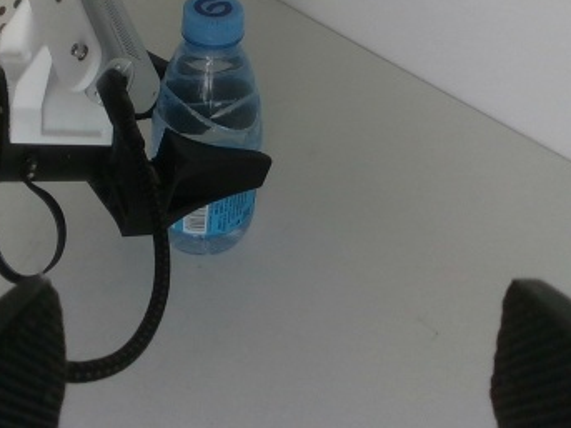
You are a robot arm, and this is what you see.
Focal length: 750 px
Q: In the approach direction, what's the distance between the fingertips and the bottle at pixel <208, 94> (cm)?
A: approx. 27.9 cm
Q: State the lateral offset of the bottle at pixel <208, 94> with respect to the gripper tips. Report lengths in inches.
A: left 1.0 in
